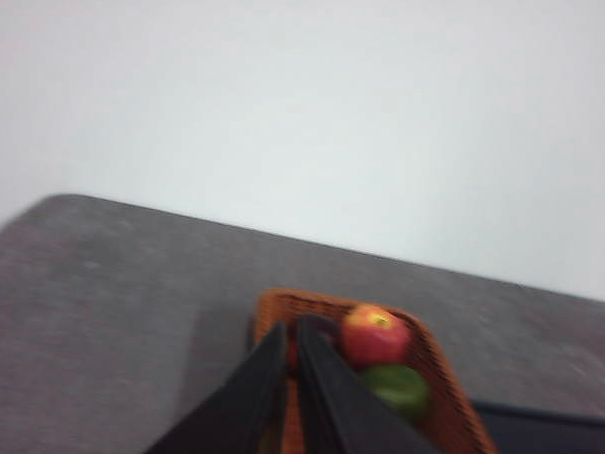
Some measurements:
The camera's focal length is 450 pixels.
Compute the distance between the fingertips and the brown wicker basket located at x=452, y=425. approx. 0.339 meters
In the end effector's frame, what displacement reaches the red apple located at x=375, y=337? 0.081 meters right / 0.190 meters down / 0.277 meters forward
Which direction along each gripper axis, and how far, to get the fingertips on the green fruit located at x=399, y=385? 0.095 meters right / 0.208 meters down / 0.229 meters forward
